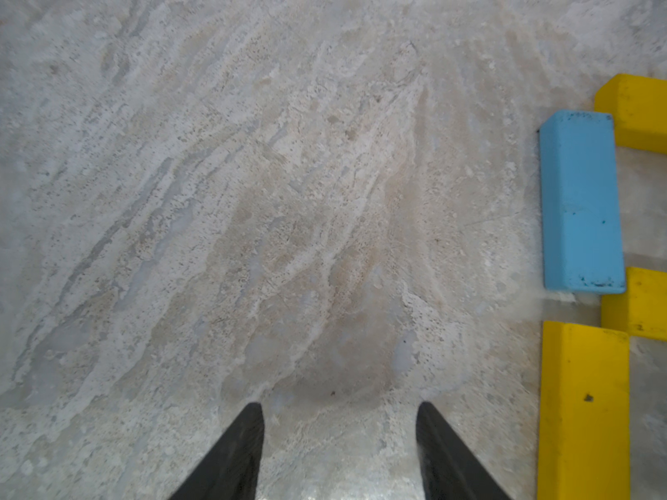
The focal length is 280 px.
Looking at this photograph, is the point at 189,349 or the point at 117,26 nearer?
the point at 189,349

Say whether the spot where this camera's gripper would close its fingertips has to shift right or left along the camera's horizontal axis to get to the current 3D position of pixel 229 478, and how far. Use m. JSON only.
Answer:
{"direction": "left", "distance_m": 0.028}

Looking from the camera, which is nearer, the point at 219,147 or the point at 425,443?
the point at 425,443

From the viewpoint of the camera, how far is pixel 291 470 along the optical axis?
0.134m

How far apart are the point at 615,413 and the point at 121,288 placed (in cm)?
24.4

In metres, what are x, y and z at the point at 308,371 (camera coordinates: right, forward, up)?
(-0.012, 0.141, -0.057)

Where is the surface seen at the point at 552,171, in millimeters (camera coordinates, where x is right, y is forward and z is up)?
(113, 143, 38)

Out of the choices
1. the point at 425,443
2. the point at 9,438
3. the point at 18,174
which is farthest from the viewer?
the point at 18,174

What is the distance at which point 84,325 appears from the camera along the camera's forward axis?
0.150 metres

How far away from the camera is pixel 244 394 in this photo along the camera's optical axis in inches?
5.53

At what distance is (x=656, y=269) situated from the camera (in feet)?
0.465

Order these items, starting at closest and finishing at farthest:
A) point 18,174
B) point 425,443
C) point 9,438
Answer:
point 425,443 < point 9,438 < point 18,174

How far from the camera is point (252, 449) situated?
0.271ft

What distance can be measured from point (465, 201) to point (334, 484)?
15.0 cm

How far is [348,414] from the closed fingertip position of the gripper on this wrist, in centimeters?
4.9

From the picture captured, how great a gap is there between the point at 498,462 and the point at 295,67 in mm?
225

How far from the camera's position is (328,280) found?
0.148 metres

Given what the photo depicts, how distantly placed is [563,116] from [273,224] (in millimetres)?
160

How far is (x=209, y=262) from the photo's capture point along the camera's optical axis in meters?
0.152

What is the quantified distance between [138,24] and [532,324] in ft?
0.918

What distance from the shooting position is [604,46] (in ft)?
0.536

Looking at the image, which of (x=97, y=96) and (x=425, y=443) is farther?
(x=97, y=96)

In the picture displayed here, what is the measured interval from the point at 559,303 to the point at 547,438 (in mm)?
60

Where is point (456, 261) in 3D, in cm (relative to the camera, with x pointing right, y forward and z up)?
(6.5, 14.7, -0.6)

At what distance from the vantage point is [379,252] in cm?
14.9

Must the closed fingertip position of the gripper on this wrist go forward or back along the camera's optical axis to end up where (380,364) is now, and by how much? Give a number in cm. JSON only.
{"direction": "forward", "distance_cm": 4.6}

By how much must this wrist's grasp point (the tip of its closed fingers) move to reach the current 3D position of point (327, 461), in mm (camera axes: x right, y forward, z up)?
(-5, 39, -43)
